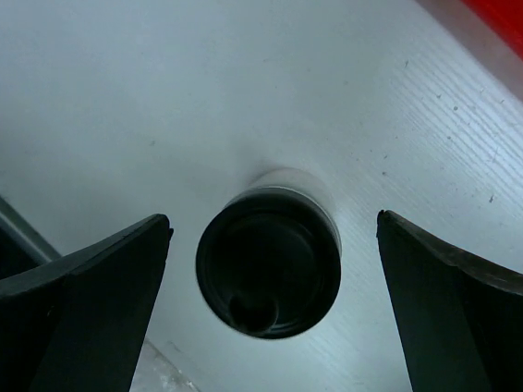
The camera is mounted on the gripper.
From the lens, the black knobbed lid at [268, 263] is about 13.9 cm away.
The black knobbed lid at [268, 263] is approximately 5.8 cm in width.
